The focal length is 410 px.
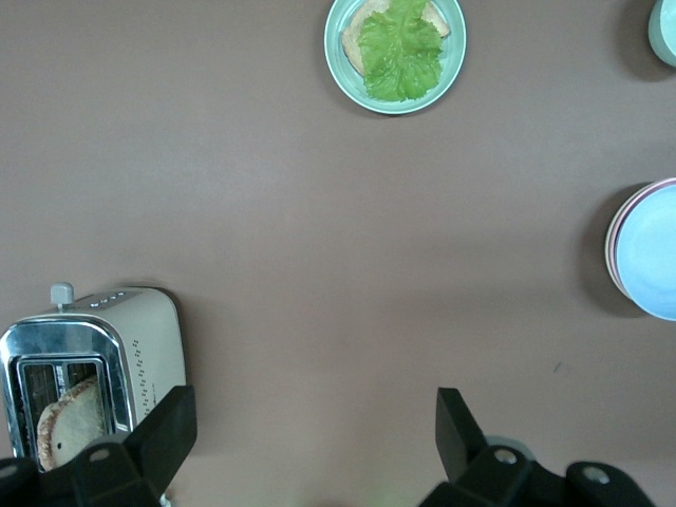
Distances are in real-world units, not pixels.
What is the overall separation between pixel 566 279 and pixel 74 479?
2.227ft

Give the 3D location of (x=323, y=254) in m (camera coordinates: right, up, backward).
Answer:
(-0.027, 0.006, -0.631)

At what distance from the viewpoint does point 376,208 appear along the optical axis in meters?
0.62

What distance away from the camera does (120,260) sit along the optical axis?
0.64m

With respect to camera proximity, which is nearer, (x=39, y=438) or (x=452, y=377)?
(x=39, y=438)

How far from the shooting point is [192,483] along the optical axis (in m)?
0.68

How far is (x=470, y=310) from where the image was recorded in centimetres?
64.1

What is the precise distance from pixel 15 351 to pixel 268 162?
39.8 centimetres

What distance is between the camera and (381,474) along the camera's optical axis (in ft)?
2.23

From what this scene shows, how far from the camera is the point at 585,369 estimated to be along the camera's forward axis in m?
0.65

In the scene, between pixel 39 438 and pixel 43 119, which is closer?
pixel 39 438

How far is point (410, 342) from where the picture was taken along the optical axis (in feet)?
2.13

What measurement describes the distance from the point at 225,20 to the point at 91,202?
0.34 metres

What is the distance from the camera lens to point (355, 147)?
1.999 ft

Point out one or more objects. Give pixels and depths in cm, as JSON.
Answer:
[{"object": "blue plate", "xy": [650, 255], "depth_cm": 60.1}]

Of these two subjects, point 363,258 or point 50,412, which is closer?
point 50,412

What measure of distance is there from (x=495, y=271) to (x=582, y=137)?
23.6 cm

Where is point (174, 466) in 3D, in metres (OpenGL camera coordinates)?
(-0.055, -0.069, -0.135)
